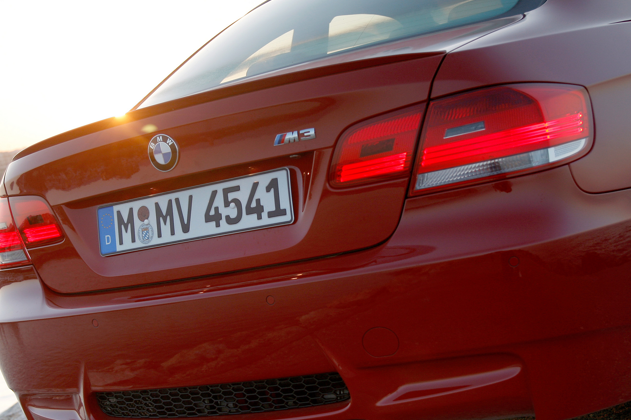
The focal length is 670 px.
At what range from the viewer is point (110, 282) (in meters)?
1.66

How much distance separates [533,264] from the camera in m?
1.33

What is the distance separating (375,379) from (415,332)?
0.47ft

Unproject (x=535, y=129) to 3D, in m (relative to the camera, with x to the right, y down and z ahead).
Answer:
(0.43, -0.16, 1.36)

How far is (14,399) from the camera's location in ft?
19.0

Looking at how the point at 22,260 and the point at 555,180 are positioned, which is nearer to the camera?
the point at 555,180

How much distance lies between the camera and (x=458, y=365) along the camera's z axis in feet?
4.62

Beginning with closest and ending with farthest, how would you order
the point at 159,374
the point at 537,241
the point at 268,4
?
1. the point at 537,241
2. the point at 159,374
3. the point at 268,4

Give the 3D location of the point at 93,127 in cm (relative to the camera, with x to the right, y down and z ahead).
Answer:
(-57, -21, 170)

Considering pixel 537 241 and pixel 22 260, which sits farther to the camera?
pixel 22 260

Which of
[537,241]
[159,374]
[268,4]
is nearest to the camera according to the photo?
[537,241]

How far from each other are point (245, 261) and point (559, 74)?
0.76 metres

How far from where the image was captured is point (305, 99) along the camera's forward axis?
1462 millimetres

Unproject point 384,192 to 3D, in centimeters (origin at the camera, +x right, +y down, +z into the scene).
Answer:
(14, -4, 142)

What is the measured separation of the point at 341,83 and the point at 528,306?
59cm

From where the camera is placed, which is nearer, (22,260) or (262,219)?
(262,219)

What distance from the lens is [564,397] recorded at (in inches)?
55.1

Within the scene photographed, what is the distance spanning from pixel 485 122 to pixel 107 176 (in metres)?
0.90

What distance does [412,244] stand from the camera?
1.38 meters

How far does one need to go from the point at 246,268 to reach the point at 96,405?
624 mm

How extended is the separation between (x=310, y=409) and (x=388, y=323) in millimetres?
305

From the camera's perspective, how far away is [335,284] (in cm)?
141

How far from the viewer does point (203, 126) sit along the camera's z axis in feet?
5.02
